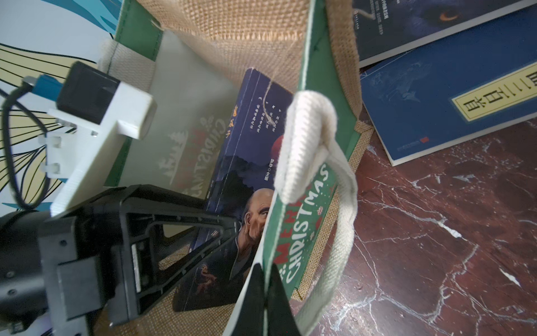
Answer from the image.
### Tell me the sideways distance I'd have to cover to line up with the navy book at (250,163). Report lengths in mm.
13 mm to the left.

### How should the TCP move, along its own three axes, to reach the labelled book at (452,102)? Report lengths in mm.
211 mm to the right / 52 mm up / 157 mm forward.

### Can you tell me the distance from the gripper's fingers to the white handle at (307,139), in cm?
Approx. 6.7 cm.

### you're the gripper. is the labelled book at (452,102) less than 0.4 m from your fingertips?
Yes.

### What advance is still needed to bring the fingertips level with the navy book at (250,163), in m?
Approx. 0.090 m.

